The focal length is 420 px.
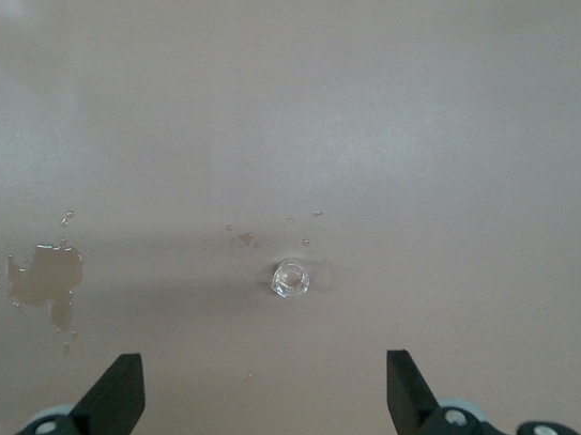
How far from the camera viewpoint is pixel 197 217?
0.643 metres

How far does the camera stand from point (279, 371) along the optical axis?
66.4cm

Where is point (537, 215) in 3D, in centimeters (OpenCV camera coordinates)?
(38.7, -0.3, 64.1)

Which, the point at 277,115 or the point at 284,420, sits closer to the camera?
the point at 277,115

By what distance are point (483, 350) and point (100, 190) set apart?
2.146ft

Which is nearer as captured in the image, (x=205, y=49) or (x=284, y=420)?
(x=205, y=49)

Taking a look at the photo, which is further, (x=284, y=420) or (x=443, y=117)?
(x=284, y=420)

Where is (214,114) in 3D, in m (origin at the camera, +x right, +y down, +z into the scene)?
(-0.116, -0.157, 0.630)

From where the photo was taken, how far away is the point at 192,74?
0.624 meters

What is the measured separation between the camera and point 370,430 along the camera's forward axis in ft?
2.206

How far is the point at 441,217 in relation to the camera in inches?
25.27

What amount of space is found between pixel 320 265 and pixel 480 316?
0.882 ft

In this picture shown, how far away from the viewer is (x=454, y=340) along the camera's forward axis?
2.162 ft

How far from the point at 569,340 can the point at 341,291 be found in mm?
376

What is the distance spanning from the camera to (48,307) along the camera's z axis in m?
0.656

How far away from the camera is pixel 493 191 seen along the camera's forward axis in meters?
0.638

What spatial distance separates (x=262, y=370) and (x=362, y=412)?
174 millimetres

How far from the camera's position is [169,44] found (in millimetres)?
621

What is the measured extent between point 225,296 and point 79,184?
11.22 inches

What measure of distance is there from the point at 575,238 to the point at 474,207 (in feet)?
0.554

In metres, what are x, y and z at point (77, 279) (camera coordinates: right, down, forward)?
(-0.334, 0.097, 0.652)
